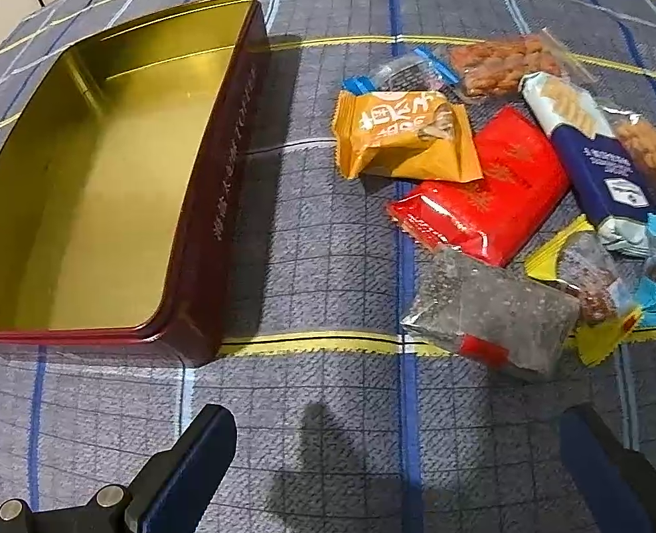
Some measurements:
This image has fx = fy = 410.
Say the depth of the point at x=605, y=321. 144 mm
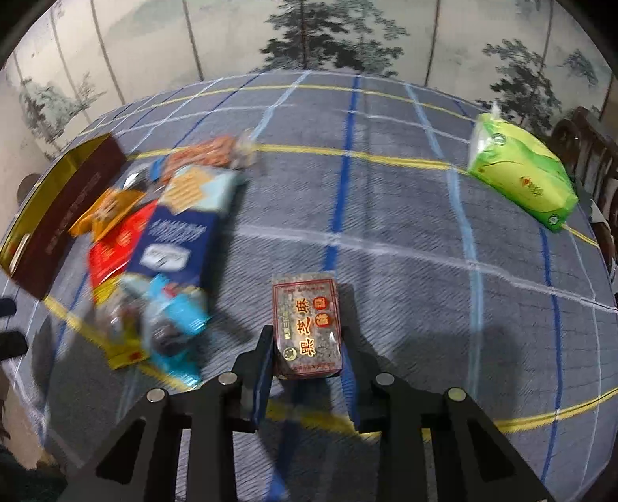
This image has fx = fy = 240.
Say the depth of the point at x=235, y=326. 129 mm
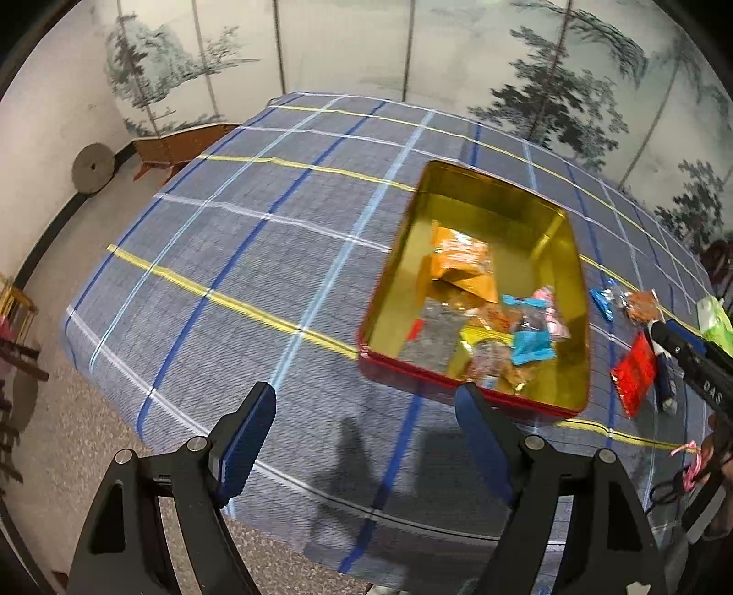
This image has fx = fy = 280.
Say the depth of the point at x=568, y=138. 682 mm
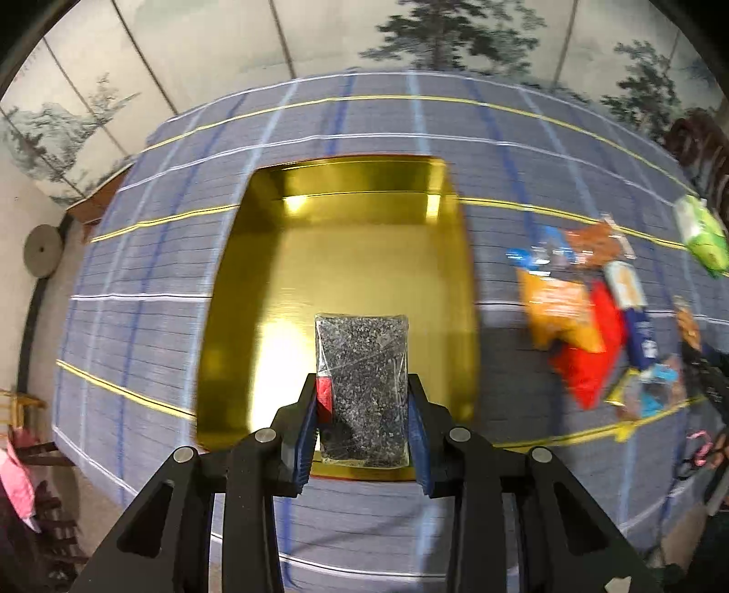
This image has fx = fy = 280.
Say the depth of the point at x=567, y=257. 201 mm
